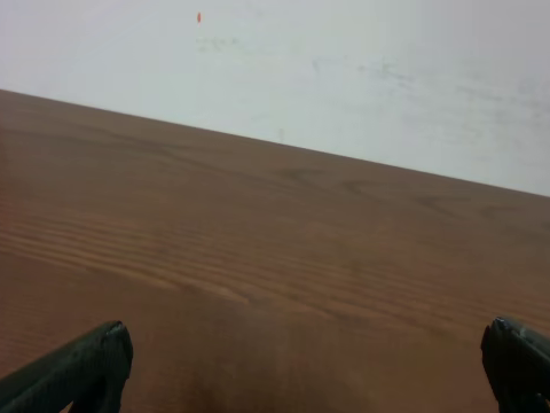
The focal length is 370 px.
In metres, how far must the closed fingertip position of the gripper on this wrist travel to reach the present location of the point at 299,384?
0.192

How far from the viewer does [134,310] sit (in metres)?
0.303

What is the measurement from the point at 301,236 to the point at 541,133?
16.73 inches

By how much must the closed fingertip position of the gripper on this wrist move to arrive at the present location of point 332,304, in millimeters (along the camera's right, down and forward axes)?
(45, 54, 235)

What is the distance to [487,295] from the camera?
36.3cm

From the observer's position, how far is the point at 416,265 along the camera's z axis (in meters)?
0.390

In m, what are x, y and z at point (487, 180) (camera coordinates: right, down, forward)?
(0.351, -0.043, 0.583)

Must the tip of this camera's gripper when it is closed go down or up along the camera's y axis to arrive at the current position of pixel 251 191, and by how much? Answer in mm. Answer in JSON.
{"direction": "up", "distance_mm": 53}

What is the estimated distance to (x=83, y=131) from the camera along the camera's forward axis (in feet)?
1.824

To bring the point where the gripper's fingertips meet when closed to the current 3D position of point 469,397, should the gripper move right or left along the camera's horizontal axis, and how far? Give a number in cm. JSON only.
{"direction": "right", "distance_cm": 13.8}

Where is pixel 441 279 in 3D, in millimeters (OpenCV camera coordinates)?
(175, 76, 375)

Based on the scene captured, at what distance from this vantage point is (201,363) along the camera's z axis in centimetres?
26.9

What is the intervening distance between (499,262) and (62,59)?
68.3 centimetres

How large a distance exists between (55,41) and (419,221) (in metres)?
0.594

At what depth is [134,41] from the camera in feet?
1.863

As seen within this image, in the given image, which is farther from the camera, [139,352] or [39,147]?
[39,147]

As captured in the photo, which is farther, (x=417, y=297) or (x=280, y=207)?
(x=280, y=207)

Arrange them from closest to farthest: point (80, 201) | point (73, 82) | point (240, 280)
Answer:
point (240, 280) → point (80, 201) → point (73, 82)

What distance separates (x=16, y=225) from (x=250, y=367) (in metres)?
0.265

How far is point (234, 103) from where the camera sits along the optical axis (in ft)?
1.936

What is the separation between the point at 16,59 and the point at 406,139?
620mm

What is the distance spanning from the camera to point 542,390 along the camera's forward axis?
0.068 meters

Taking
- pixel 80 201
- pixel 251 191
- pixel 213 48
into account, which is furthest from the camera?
pixel 213 48

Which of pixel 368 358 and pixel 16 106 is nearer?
pixel 368 358

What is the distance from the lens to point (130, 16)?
55.1 centimetres

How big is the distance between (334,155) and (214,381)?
420 millimetres

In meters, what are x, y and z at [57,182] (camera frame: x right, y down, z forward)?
(-0.242, -0.026, 0.439)
